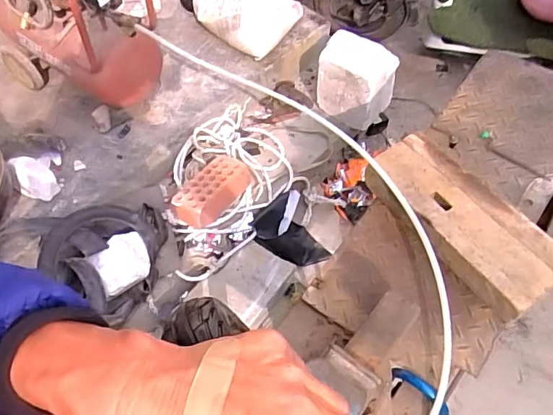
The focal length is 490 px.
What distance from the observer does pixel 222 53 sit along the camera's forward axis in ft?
5.339

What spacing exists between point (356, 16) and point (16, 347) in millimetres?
2008

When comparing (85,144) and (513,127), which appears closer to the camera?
(513,127)

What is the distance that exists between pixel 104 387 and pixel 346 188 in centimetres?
145.0

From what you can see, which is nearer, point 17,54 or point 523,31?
point 17,54

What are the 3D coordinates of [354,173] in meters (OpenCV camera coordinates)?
(0.267, -0.117, 1.672)

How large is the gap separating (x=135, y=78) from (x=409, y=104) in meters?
1.067

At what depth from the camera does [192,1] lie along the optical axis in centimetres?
165.0

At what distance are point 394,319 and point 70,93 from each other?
3.981 ft

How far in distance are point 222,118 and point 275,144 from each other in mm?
183

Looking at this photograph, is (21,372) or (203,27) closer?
(21,372)

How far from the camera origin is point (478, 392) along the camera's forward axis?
137.4 cm

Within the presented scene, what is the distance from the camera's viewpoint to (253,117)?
1.631 meters

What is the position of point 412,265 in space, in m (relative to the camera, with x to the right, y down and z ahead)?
(0.251, 0.106, 0.904)

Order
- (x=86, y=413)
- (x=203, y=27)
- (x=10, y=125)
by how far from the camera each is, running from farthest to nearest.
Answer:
(x=203, y=27) > (x=10, y=125) > (x=86, y=413)

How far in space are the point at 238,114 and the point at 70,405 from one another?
4.457 feet

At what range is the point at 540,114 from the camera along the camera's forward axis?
1039 mm

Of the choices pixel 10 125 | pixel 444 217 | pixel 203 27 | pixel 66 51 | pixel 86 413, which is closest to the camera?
pixel 86 413

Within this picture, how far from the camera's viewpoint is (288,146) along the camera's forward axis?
156.1cm

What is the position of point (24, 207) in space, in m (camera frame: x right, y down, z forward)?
(-0.670, 0.001, 1.303)

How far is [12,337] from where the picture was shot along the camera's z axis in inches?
11.02

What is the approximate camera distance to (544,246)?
810mm

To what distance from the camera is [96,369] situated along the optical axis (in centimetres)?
26.3
